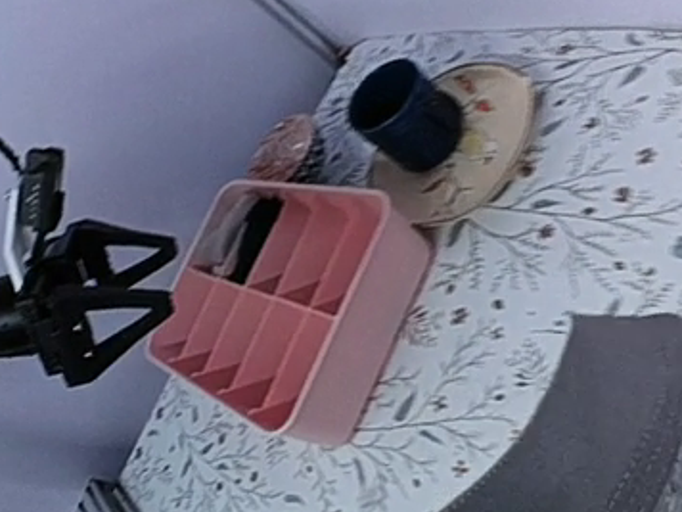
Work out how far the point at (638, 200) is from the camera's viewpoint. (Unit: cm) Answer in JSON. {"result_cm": 48.8}
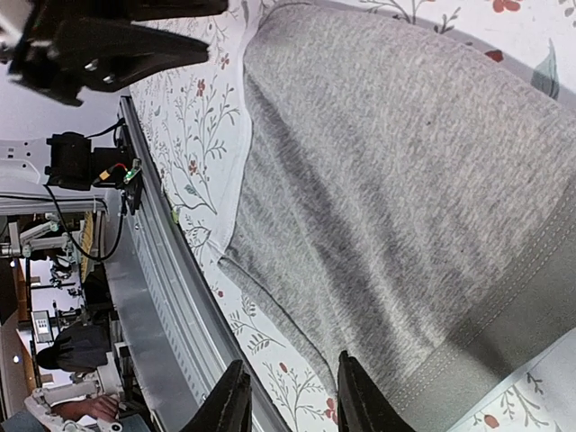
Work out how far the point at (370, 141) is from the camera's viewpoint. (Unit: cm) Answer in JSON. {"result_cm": 12.4}
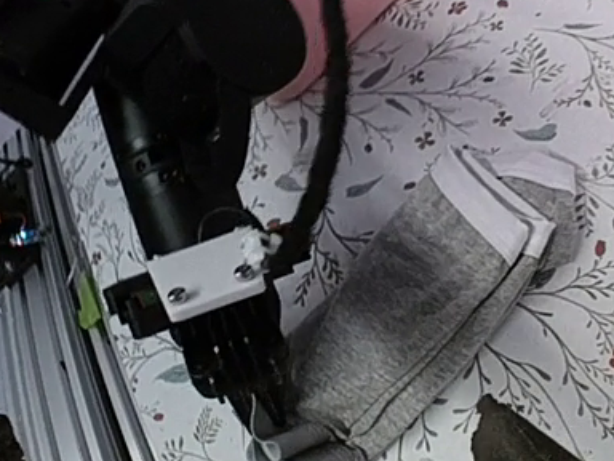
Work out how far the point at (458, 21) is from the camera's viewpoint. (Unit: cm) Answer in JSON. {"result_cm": 39.8}
